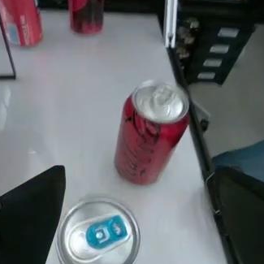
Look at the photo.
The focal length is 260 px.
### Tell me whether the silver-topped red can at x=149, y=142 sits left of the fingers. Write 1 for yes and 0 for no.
0

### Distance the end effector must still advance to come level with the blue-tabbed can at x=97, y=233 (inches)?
Roughly 1.1 in.

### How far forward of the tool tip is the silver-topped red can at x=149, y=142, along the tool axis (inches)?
Roughly 5.1 in.

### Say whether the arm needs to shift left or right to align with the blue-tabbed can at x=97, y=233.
Easy: left.

